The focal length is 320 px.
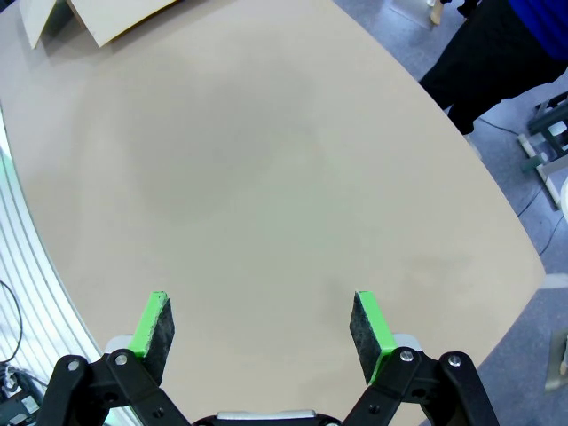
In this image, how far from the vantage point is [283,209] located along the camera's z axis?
0.394m

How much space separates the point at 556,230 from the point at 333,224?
5.463 feet

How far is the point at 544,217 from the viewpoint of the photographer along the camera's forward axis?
1.295 metres

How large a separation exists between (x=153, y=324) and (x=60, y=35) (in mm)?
619

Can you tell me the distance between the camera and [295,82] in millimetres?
419

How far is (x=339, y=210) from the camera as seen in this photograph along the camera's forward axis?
39.9 centimetres

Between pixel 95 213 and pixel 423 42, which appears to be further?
pixel 423 42

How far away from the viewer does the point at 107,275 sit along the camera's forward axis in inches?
14.37

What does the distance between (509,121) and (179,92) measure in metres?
1.699

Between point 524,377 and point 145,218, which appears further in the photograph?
point 524,377

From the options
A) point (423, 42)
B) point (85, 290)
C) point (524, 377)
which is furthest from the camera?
point (423, 42)

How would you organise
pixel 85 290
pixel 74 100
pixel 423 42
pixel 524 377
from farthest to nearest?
pixel 423 42
pixel 524 377
pixel 74 100
pixel 85 290

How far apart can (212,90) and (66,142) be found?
23.4 cm

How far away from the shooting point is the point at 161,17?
1.434 ft

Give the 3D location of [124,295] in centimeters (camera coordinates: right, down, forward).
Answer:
(-20.0, 9.6, 36.2)

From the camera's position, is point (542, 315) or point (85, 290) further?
point (542, 315)

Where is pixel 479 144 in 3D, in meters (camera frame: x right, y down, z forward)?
(0.942, -0.361, 1.329)

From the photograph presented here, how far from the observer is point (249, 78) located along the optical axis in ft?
1.362

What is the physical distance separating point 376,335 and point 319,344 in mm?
286

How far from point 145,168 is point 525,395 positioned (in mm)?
1881

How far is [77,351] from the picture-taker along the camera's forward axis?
343mm

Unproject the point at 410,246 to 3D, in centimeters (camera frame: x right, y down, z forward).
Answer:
(16.4, 3.5, 39.7)

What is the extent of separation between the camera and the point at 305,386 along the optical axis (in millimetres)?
357
